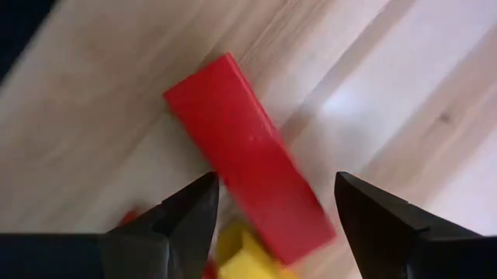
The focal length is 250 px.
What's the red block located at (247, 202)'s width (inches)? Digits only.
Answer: 1.1
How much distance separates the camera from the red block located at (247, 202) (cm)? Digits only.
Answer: 10.2
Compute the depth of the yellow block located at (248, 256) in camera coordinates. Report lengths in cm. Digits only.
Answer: 9.8
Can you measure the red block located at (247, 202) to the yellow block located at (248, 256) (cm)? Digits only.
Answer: 2.0
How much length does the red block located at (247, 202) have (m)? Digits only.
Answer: 0.089
